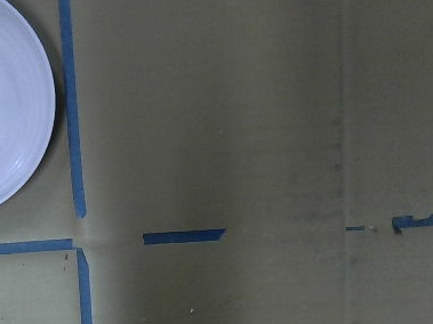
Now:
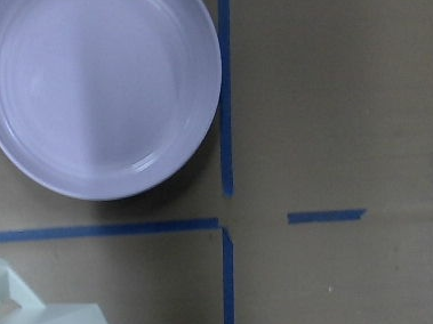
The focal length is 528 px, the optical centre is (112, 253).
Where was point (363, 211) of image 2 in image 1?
[223, 231]
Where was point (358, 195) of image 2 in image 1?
[215, 215]
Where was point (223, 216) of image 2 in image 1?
[77, 236]
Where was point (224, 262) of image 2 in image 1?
[80, 283]
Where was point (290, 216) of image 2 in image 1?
[146, 236]
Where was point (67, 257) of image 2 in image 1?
out of view
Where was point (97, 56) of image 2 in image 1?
out of view
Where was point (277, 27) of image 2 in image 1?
[120, 49]
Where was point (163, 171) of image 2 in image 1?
[7, 193]
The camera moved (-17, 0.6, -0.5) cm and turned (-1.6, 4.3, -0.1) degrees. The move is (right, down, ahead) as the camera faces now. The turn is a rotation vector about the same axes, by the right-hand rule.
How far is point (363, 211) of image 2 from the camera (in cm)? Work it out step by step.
Match in image 1: (223, 231)
Lens distortion: small
With the camera's turn undone = (223, 231) rotated by (1.6, -4.3, 0.1) degrees = (182, 217)
Shift in x = 182 - 363 = -181 px
Pixels from centre = 182 - 112 = 70 px
Depth = (focal length * move right - pixels from centre * move ahead) / shift = (528 * (-17) - 70 * (-0.5)) / (-181) = (-8976 - (-35)) / (-181) = -8941 / (-181) = 49.4 cm
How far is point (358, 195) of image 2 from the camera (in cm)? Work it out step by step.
Match in image 1: (215, 215)
Lens distortion: small
With the camera's turn undone = (215, 215) rotated by (1.6, -4.3, 0.1) degrees = (175, 201)
Shift in x = 175 - 358 = -183 px
Pixels from centre = 175 - 112 = 63 px
Depth = (focal length * move right - pixels from centre * move ahead) / shift = (528 * (-17) - 63 * (-0.5)) / (-183) = (-8976 - (-31.5)) / (-183) = -8944.5 / (-183) = 48.9 cm
